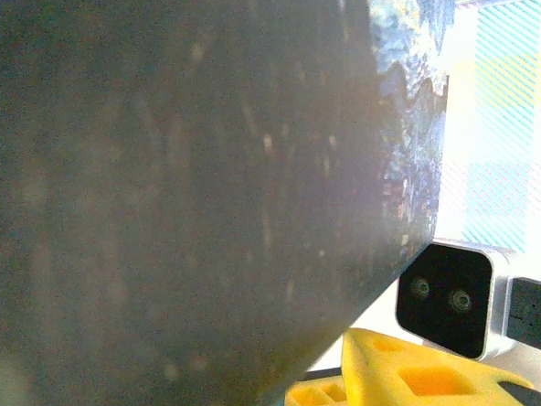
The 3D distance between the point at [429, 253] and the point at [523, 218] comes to 52 centimetres.
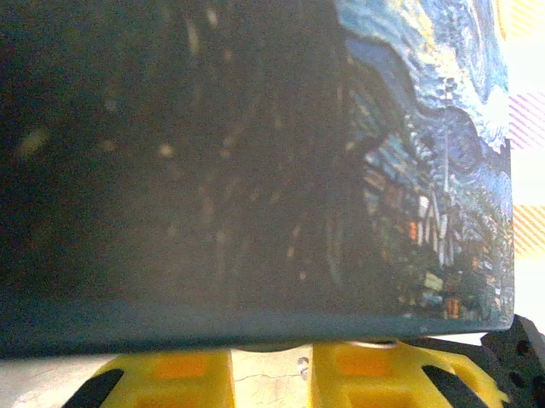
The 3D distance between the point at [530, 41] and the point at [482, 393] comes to 61 centimetres.
